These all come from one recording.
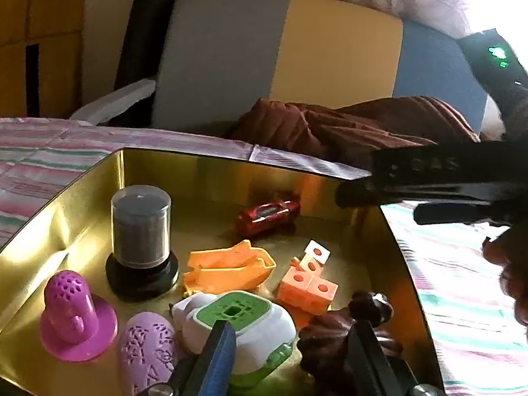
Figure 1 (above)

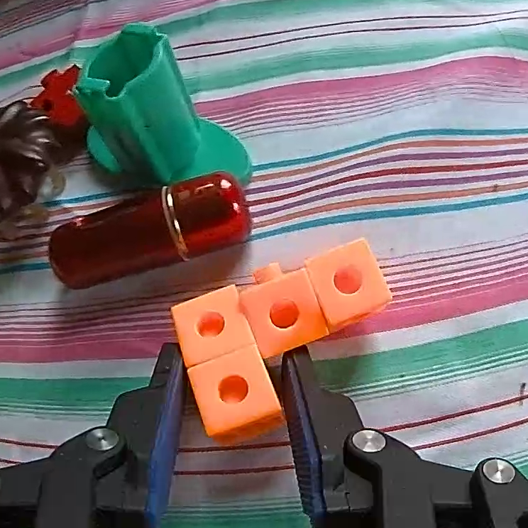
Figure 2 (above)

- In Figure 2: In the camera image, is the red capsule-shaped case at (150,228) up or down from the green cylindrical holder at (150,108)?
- down
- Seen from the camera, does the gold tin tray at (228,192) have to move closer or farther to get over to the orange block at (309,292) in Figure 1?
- closer
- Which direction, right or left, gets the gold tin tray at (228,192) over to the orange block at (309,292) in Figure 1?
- right
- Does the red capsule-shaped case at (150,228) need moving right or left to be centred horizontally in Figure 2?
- right
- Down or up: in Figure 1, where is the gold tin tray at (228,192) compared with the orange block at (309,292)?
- up
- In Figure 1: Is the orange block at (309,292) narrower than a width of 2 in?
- yes
